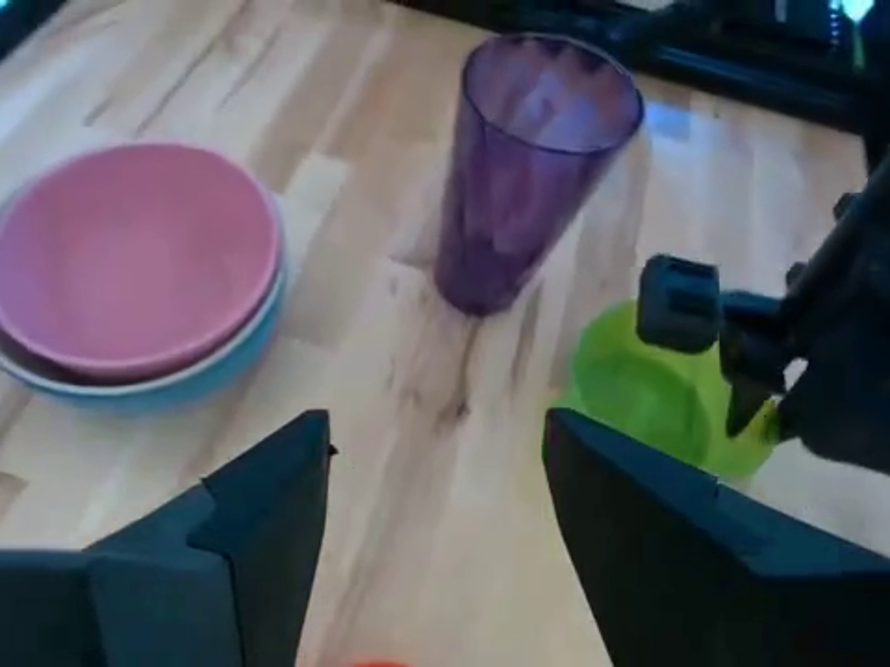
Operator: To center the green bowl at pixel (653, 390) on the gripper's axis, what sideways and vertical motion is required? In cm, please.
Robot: Right by 17.3 cm, then down by 10.6 cm.
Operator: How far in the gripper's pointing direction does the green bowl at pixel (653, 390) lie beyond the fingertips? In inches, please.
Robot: 10.1 in.
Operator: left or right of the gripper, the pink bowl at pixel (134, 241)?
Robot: Left.
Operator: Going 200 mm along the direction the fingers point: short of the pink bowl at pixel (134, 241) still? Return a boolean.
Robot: True
